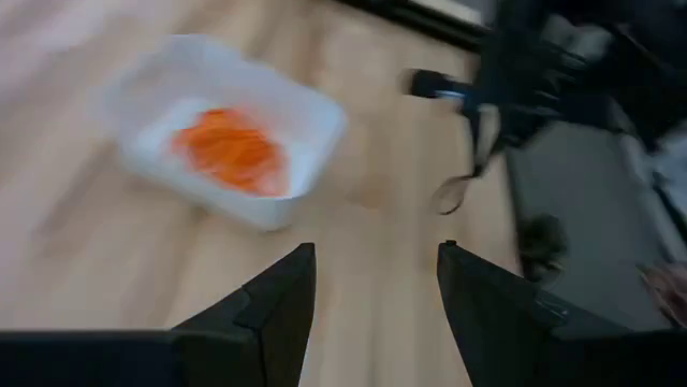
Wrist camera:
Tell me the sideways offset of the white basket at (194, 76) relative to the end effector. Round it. Left 18cm
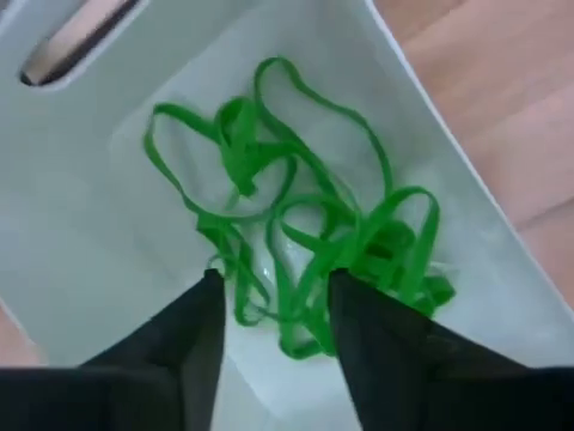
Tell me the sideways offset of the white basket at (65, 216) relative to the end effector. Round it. Left 8cm
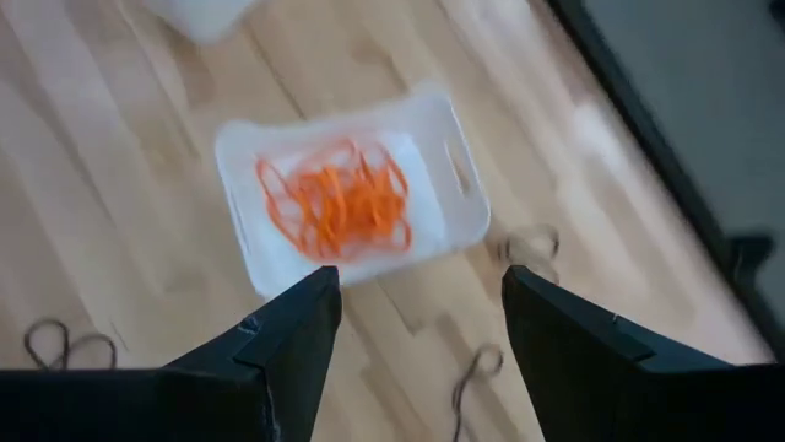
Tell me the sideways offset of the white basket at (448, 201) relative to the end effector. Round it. Right 5cm
